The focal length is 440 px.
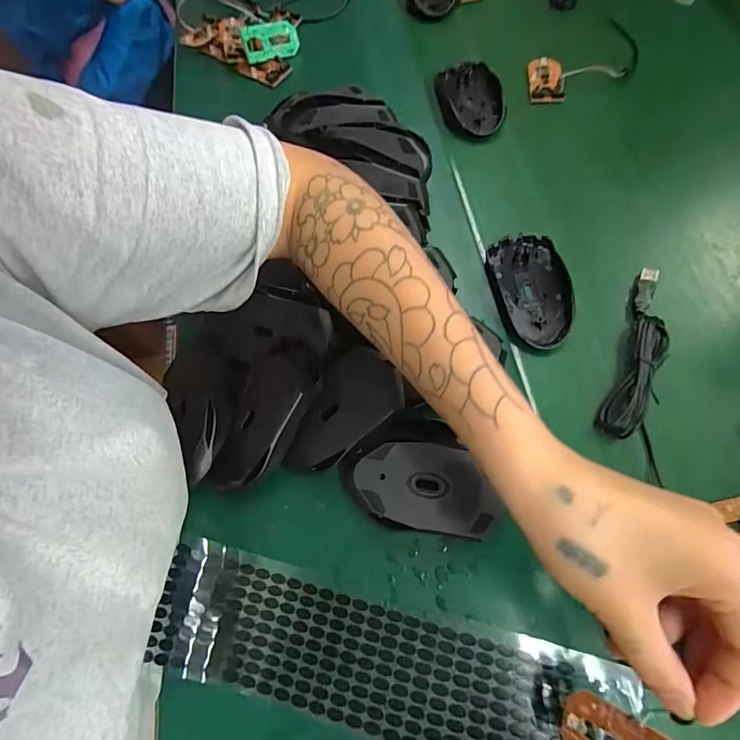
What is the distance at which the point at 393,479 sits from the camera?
316mm

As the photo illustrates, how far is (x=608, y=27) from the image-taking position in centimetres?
51.7

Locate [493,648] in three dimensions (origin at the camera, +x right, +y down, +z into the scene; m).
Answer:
(0.081, 0.182, 0.290)

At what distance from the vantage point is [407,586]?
0.310 m

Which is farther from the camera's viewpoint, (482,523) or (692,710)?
(482,523)

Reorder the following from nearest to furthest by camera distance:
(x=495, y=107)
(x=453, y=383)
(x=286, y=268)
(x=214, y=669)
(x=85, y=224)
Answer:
1. (x=85, y=224)
2. (x=453, y=383)
3. (x=214, y=669)
4. (x=286, y=268)
5. (x=495, y=107)

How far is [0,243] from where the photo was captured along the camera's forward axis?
161 millimetres

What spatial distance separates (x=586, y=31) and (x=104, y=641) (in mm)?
728

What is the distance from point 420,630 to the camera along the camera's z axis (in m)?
0.299

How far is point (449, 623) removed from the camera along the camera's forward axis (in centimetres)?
29.9

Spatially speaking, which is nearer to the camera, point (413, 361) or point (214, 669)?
point (413, 361)

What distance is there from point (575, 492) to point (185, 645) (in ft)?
0.881

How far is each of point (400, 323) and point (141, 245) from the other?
0.131 m

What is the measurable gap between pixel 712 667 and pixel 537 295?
0.282m

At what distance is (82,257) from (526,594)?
1.087 feet

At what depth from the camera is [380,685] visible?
0.288m

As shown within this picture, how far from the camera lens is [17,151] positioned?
0.525 ft

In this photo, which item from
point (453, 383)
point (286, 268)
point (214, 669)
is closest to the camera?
point (453, 383)

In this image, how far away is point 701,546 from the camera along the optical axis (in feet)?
0.583

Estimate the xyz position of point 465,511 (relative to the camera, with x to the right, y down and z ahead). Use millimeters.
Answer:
(65, 97, 304)

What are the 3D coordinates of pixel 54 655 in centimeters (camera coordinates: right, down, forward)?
(-12.3, 11.1, 17.3)

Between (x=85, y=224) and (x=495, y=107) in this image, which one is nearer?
(x=85, y=224)

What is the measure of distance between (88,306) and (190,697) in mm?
253
